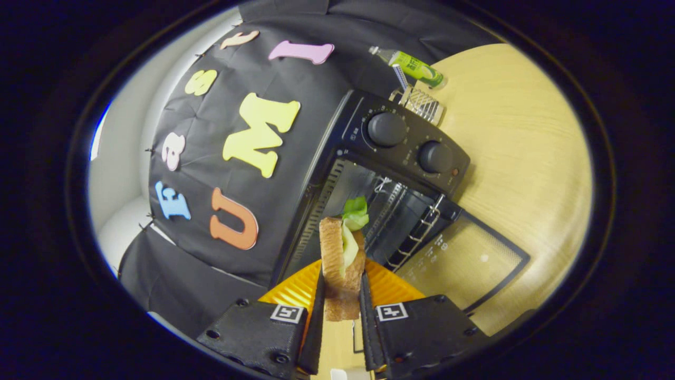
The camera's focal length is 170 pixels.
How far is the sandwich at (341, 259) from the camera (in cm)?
12.0
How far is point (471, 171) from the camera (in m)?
0.176
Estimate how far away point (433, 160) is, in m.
0.125
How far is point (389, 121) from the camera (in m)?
0.111
